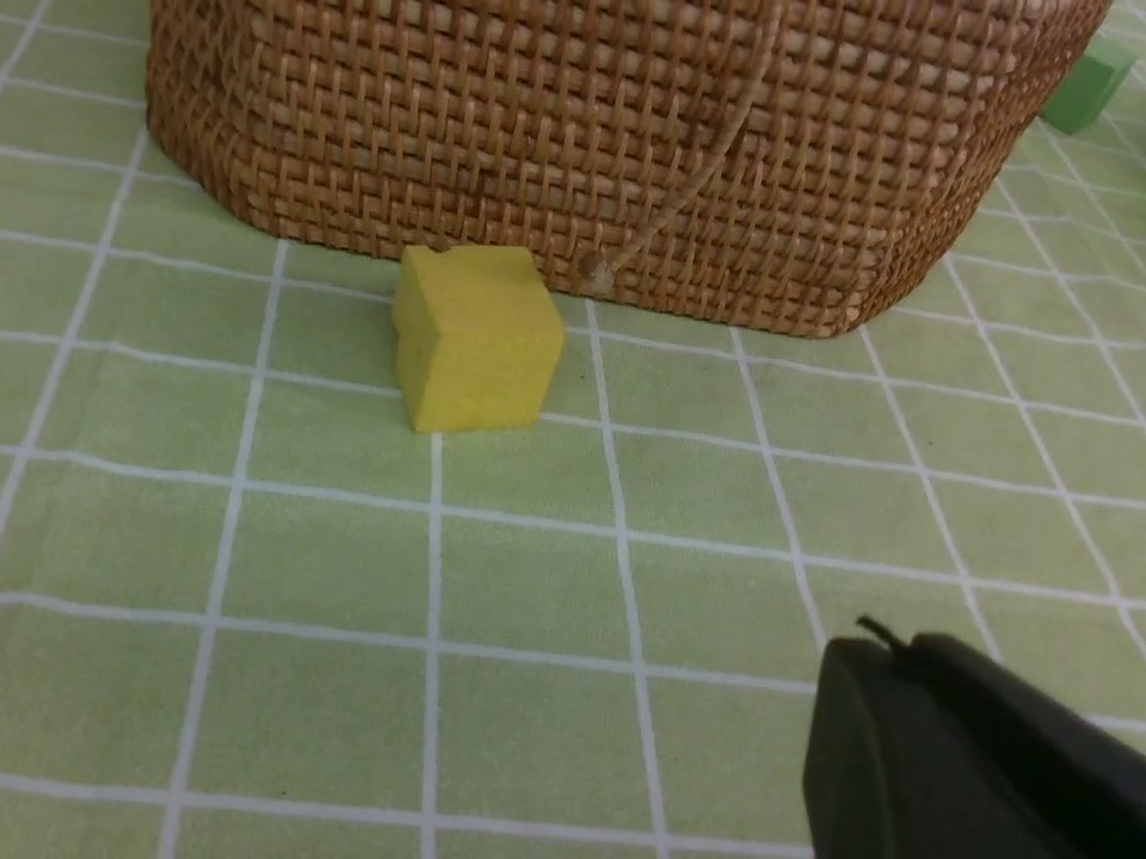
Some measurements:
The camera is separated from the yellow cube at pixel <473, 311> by 26.7 centimeters.
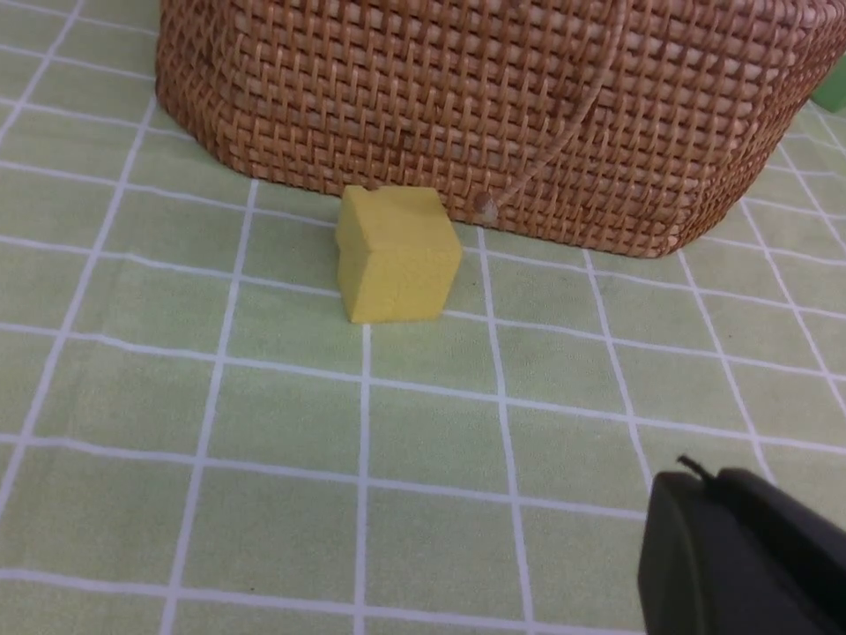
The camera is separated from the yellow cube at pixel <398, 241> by 26.7 centimeters.
